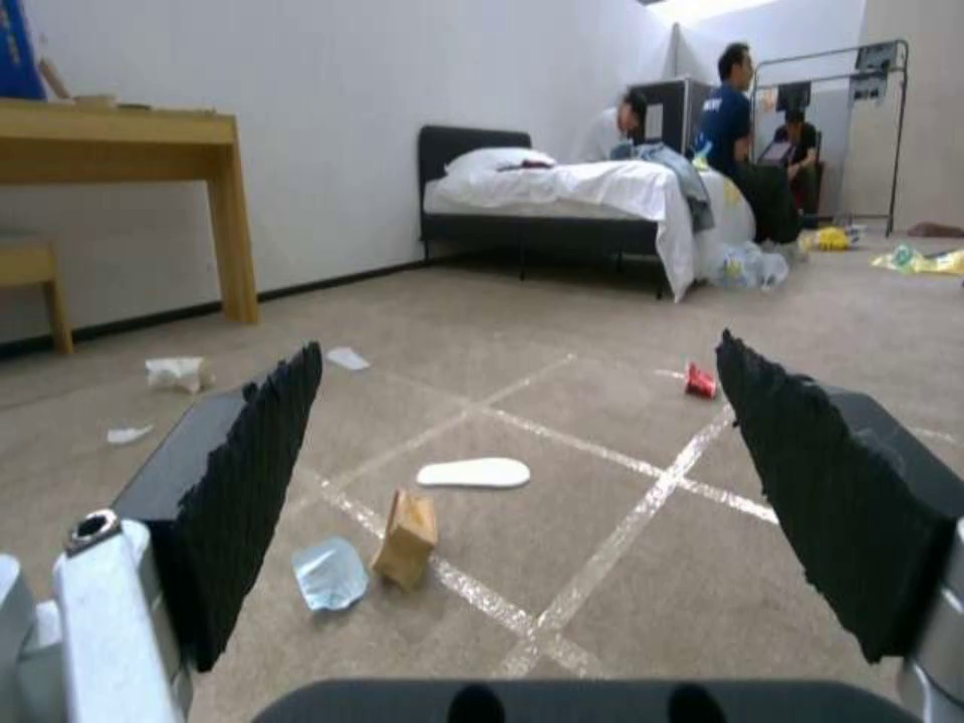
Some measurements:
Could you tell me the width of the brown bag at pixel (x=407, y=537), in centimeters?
approximately 8.6 centimeters
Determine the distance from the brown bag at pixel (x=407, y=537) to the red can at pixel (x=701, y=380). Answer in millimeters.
approximately 1078 millimeters
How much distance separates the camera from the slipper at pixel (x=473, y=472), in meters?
approximately 1.173 meters
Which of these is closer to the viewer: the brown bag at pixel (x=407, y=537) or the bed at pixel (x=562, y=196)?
the brown bag
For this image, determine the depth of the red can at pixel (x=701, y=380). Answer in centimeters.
approximately 152.0 centimeters
